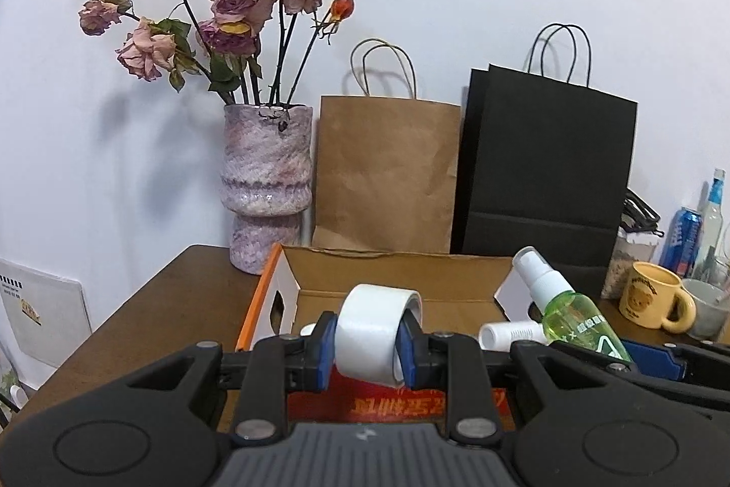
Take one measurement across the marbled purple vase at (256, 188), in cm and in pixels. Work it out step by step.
Real span ≈ 12.5 cm
Edges: (222, 188), (310, 190)
Span in pixels = √((310 − 222)² + (190 − 188)²) = 88 px
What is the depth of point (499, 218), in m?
0.494
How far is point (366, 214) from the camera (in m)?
0.543
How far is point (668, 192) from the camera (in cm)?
58.5
